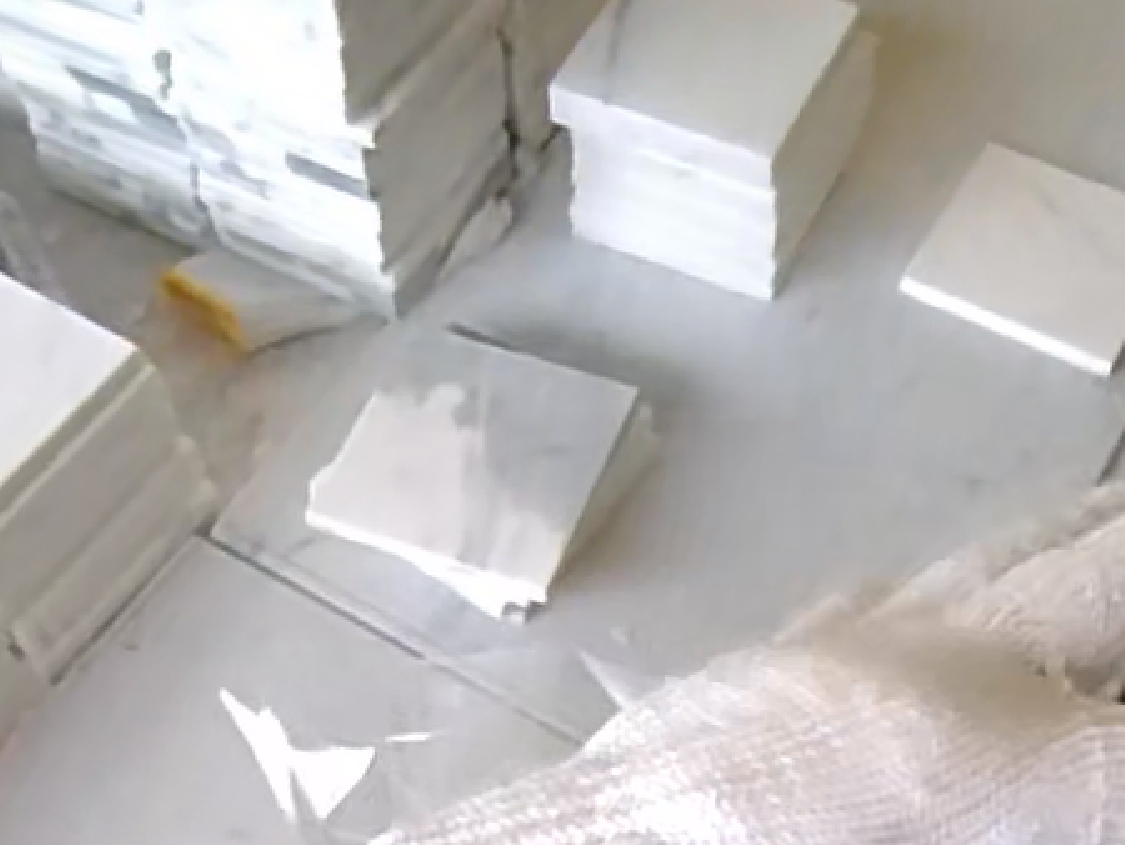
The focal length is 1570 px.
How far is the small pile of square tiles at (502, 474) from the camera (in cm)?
63.2
